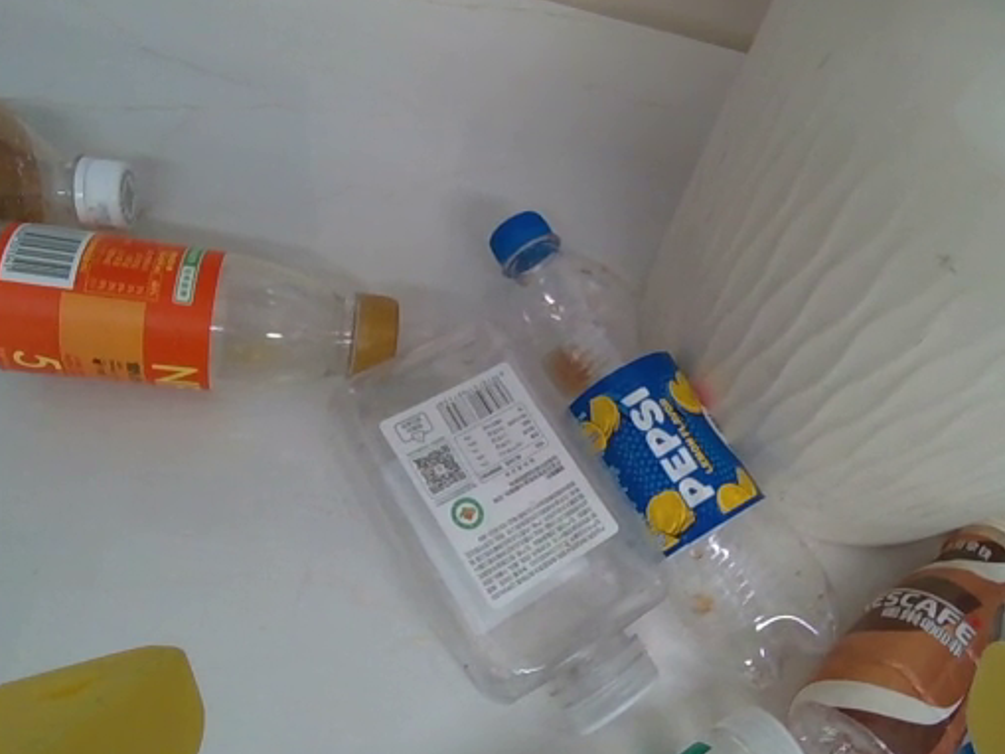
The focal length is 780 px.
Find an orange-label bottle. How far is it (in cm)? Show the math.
Position in the image: (81, 302)
Endpoints: (93, 376), (107, 233)
Size in the image = √((107 - 93)² + (376 - 233)²) = 144 px
True size ≈ 5.6 cm
Distance from the camera = focal length × true size / size in the image = 780 × 5.6 / 144 = 30.3 cm
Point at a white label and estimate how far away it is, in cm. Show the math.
Position in the image: (494, 474)
Endpoints: (437, 395), (553, 569)
Size in the image = √((553 - 437)² + (569 - 395)²) = 209 px
True size ≈ 8.2 cm
Distance from the camera = focal length × true size / size in the image = 780 × 8.2 / 209 = 30.6 cm
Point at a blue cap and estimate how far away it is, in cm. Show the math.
Position in the image: (524, 239)
Endpoints: (496, 259), (548, 224)
Size in the image = √((548 - 496)² + (259 - 224)²) = 63 px
True size ≈ 3.0 cm
Distance from the camera = focal length × true size / size in the image = 780 × 3.0 / 63 = 37.1 cm
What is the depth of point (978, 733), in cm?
9.3
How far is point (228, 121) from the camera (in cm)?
39.9
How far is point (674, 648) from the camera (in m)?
0.337
